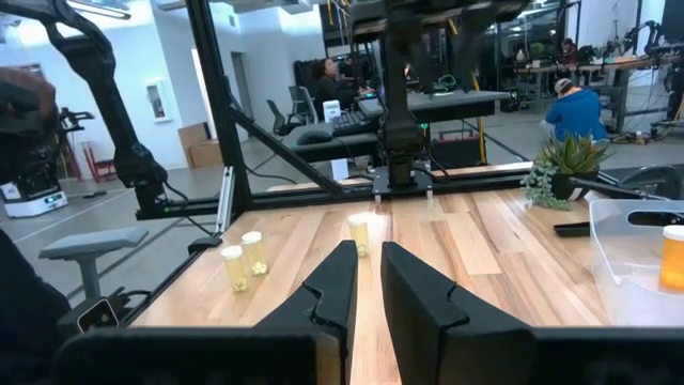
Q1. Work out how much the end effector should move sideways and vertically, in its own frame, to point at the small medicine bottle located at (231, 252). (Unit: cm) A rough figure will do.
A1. 16 centimeters to the left and 18 centimeters down

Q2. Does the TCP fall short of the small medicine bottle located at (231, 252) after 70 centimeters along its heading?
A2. no

